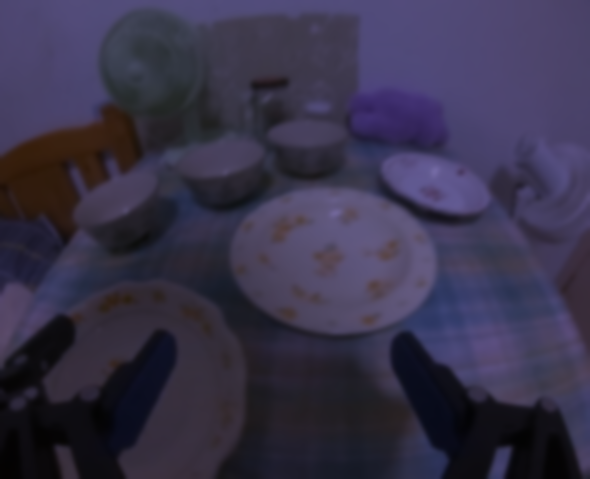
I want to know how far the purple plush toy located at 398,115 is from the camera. 52.6 cm
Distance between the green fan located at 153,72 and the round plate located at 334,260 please 39.4 cm
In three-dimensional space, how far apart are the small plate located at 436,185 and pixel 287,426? 40.5 cm
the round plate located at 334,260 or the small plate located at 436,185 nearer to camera the round plate
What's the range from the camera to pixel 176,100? 41.3 cm
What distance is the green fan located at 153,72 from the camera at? 35.5 cm
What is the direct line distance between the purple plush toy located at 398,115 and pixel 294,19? 30.2 cm
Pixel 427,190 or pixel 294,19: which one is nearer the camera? pixel 427,190
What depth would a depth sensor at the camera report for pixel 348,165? 48.4 cm
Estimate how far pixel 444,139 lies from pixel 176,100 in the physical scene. 54.6 cm
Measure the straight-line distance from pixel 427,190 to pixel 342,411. 34.6 cm
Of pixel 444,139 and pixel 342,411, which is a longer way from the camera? pixel 444,139
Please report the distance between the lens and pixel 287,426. 17.8 cm
